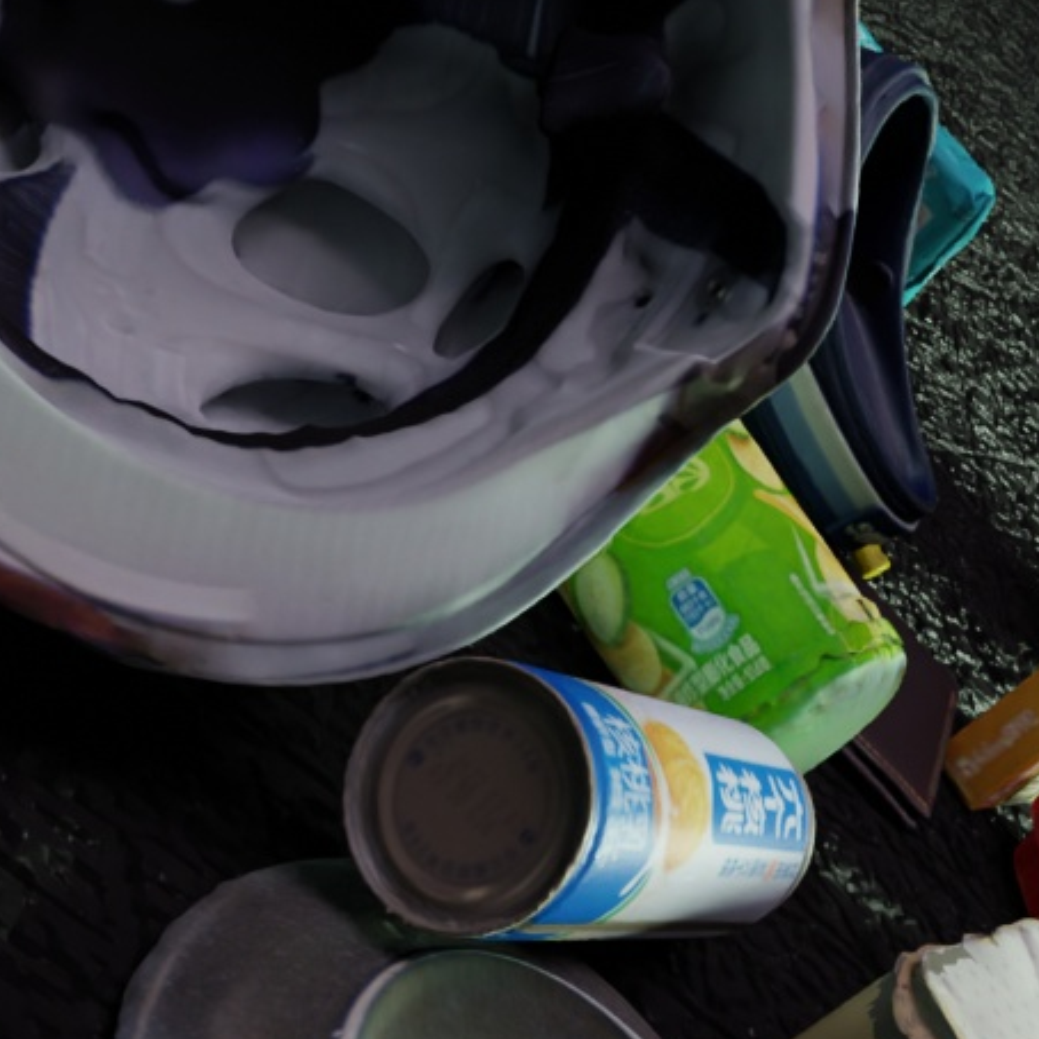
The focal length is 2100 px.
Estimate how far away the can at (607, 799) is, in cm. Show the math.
Edges: (343, 793), (814, 814)
Physical span: about 10.2 cm
Span in the image = sqrt((814 - 343)^2 + (814 - 793)^2) = 471 px
Distance = focal length * physical span / span in the image = 2100 * 10.2 / 471 = 45.5 cm
